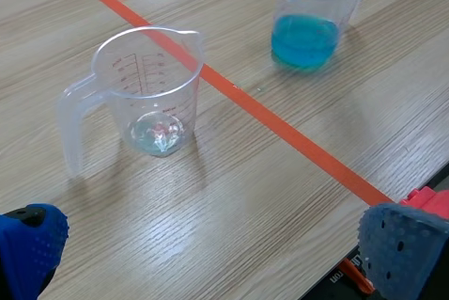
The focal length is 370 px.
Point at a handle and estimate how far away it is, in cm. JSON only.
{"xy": [82, 96], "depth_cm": 30.0}
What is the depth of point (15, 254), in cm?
9.0
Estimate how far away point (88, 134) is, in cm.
38.3
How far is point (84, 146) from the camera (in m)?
0.373
